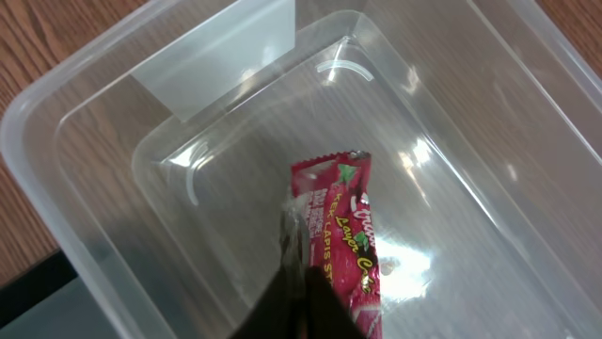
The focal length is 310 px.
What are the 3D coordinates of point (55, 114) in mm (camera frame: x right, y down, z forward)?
(-86, -20, 105)

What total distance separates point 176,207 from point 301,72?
0.125 metres

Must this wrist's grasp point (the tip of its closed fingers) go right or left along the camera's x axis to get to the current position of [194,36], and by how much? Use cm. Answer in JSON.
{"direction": "left", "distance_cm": 4.3}

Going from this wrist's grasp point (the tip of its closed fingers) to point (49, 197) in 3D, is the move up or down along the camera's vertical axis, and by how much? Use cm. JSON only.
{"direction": "up", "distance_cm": 2.5}

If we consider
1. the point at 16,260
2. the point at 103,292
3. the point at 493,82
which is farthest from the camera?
the point at 16,260

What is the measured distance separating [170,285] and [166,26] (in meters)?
0.154

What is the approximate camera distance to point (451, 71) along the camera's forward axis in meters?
0.171

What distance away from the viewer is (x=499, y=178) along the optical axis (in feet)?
0.659

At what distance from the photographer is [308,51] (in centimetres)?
21.2

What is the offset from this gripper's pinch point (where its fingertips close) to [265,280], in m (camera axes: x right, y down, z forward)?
(-0.023, 0.037, 0.102)

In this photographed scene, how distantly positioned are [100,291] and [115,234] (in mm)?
117

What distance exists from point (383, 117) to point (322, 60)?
5.9 cm

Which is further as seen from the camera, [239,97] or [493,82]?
[239,97]

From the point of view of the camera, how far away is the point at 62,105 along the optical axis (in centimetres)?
10.6

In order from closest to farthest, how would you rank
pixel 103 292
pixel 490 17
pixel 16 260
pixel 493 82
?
pixel 103 292
pixel 490 17
pixel 493 82
pixel 16 260

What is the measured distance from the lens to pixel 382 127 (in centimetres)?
21.6

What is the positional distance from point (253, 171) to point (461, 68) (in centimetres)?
13.7

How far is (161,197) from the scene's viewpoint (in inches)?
7.85

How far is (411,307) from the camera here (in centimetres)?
20.3

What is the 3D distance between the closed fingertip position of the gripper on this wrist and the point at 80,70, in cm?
10.1

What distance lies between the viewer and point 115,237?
0.195m

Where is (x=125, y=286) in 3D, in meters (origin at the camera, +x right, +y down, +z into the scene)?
(-0.111, 0.073, 0.190)

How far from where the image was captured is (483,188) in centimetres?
21.1

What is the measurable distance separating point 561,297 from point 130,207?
29.4 centimetres

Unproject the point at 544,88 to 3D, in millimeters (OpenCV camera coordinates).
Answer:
(101, -34, 126)

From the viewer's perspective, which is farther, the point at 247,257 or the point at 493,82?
the point at 247,257

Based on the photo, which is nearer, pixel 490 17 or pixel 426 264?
pixel 490 17
